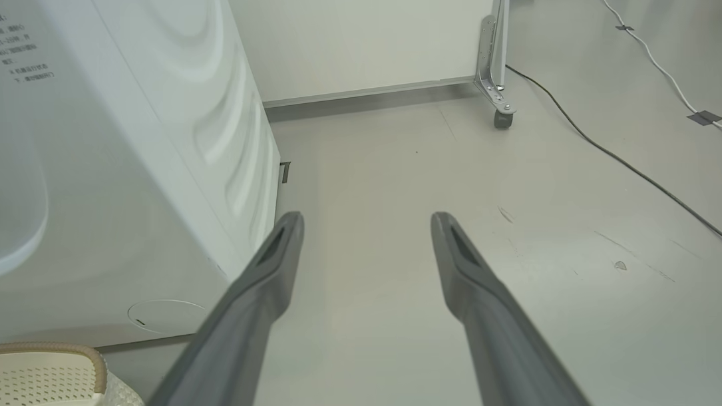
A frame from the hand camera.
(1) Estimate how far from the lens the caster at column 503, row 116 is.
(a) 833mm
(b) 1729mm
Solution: a
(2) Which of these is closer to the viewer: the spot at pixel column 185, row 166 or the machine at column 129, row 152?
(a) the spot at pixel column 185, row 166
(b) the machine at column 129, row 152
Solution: b
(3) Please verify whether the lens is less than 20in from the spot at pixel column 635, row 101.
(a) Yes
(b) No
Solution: b
